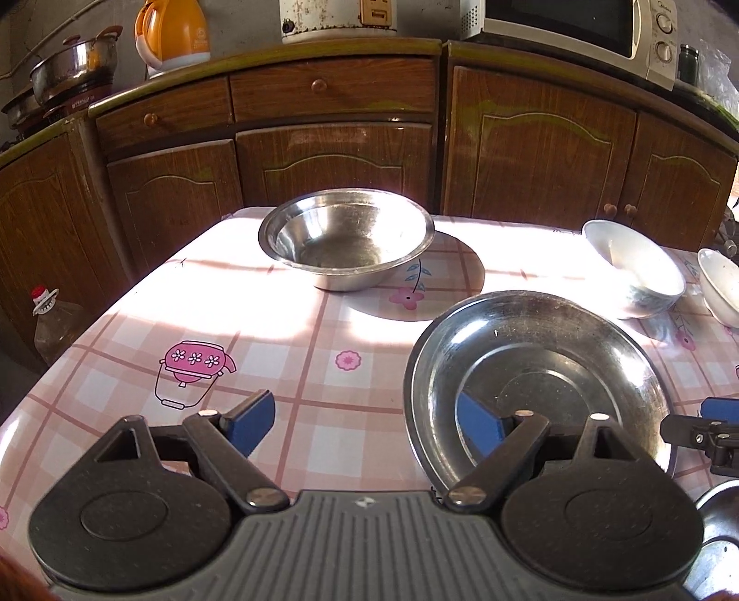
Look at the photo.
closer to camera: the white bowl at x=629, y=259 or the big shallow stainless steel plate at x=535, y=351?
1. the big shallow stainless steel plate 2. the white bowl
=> 1.
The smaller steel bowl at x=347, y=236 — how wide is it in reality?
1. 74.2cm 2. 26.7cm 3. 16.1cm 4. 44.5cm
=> 3.
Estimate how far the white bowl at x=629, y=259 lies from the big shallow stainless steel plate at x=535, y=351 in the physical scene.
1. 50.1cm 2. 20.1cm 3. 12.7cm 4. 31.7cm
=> 2.
